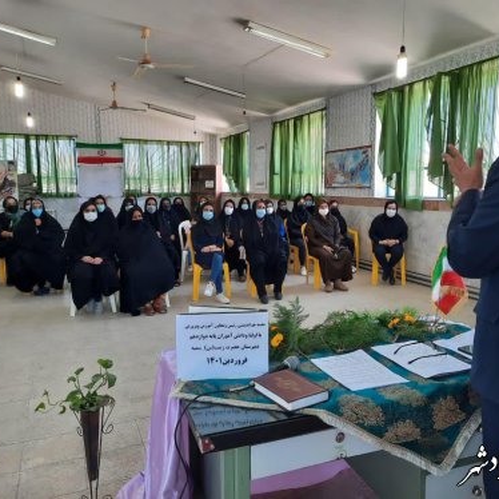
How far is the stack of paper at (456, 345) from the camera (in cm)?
165.0
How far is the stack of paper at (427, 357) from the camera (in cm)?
149.3
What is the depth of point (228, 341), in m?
1.34
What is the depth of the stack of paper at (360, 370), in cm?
139.8
